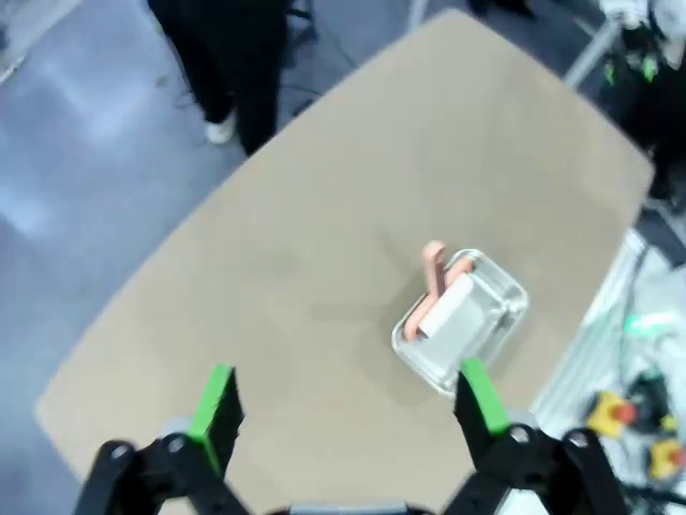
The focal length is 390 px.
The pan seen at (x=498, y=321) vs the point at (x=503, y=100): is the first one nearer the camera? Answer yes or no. Yes
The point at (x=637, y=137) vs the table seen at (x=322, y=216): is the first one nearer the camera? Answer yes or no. No
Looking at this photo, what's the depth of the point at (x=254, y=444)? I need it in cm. 50.3
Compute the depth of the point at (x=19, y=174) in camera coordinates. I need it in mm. 1565
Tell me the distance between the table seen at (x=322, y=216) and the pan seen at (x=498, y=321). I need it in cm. 31.3
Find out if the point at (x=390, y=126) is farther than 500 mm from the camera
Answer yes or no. Yes
